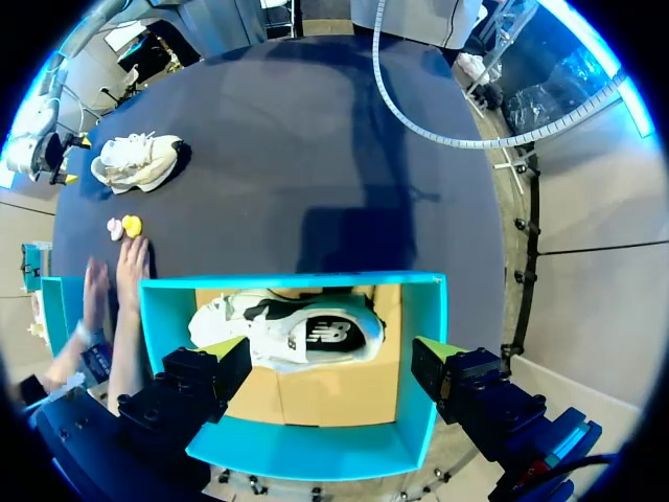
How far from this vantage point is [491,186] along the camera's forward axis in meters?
0.359

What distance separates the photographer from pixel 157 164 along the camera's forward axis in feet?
1.008

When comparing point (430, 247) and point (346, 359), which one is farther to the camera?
point (430, 247)

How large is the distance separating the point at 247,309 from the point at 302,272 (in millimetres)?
106

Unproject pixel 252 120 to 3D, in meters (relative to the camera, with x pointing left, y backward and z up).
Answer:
(0.161, -0.363, 0.271)

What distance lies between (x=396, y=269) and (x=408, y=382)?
0.613ft

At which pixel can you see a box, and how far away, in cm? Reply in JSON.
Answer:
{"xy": [314, 280], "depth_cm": 20.8}

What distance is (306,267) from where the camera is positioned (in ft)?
1.139

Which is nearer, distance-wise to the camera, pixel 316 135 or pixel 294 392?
pixel 294 392

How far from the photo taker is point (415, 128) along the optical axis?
35.8 centimetres

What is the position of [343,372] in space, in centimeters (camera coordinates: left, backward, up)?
(-1.8, -33.4, -19.6)

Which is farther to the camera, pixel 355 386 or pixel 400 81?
pixel 400 81

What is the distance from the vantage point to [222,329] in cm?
26.2

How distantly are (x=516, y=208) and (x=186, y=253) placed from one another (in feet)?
5.914

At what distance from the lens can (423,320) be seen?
25.3 centimetres

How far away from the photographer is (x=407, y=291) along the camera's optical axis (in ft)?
1.057

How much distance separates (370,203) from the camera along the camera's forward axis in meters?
0.354

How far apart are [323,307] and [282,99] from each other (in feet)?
1.344
